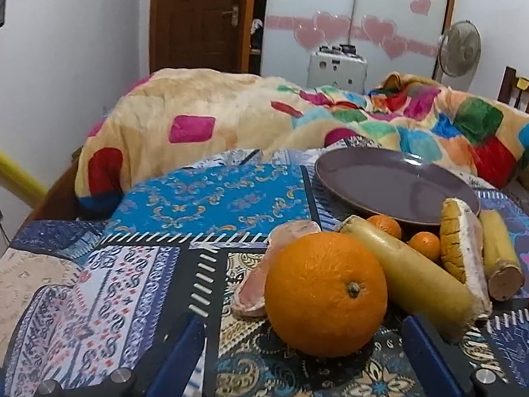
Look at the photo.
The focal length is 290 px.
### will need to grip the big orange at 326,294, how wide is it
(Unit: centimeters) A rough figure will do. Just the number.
6

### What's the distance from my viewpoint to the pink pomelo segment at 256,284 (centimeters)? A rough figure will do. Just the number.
18

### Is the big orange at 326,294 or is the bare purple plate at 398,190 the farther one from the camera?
bare purple plate

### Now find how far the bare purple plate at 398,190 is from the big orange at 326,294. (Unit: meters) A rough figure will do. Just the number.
0.24

